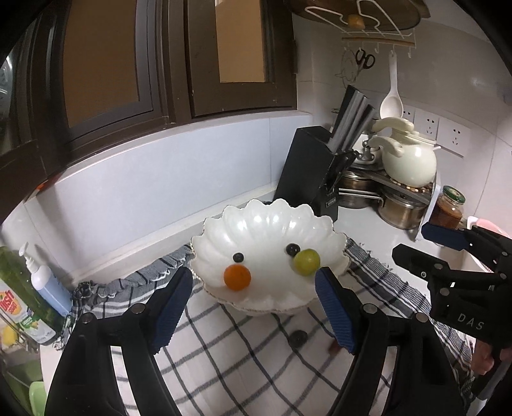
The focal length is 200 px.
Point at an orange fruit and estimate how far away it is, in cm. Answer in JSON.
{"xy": [237, 275], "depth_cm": 31.2}
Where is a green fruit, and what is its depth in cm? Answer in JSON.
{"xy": [306, 260], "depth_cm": 32.2}
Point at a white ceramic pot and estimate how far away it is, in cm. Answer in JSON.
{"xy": [409, 161], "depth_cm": 32.3}
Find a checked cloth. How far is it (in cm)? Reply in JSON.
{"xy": [226, 361], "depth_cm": 22.5}
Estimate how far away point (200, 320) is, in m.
0.28
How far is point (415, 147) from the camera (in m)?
0.30
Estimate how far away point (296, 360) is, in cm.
22.1
